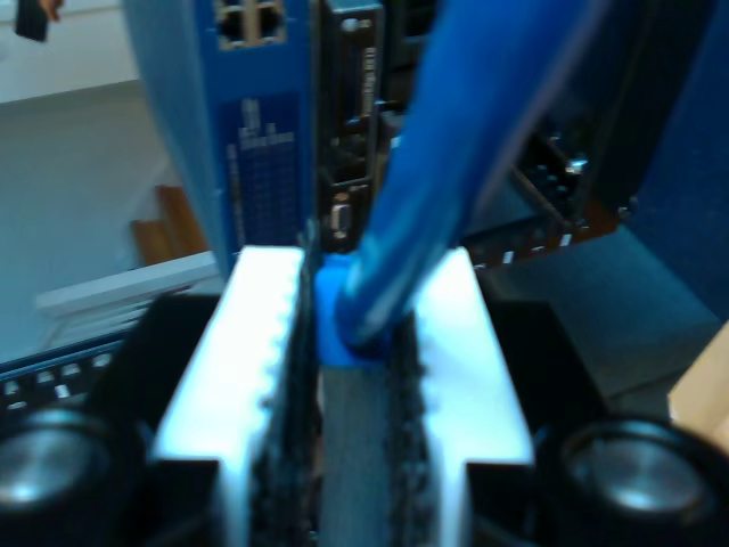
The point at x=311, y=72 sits 285 mm from the camera.
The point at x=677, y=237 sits 427 mm from the camera.
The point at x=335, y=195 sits 328 mm from the camera.
